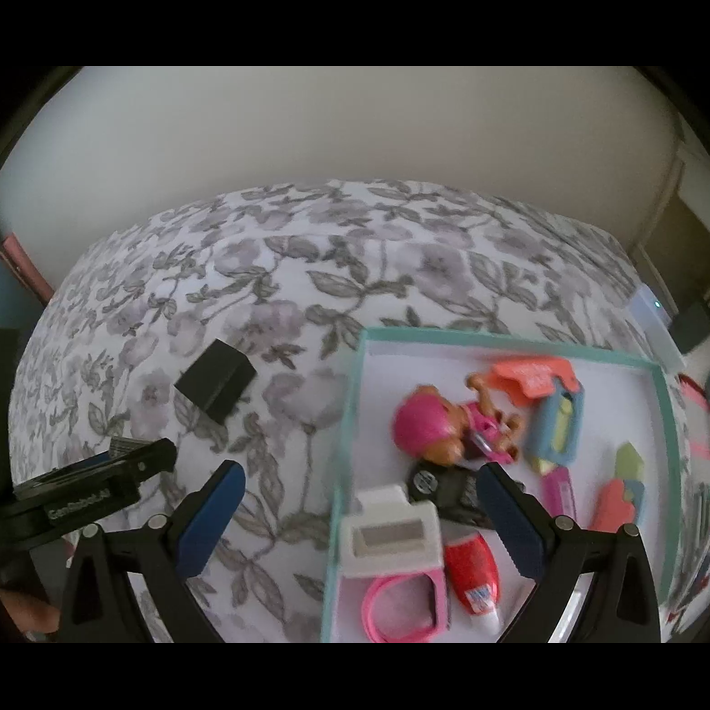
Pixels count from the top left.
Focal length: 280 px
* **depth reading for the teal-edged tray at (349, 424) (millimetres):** 153
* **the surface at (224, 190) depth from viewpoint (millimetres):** 416
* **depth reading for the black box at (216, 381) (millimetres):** 175
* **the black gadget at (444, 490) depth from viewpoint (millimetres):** 130
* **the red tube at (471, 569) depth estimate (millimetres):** 107
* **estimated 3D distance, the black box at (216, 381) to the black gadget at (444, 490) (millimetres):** 160
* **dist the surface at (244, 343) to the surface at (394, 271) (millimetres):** 147
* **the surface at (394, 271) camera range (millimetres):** 248
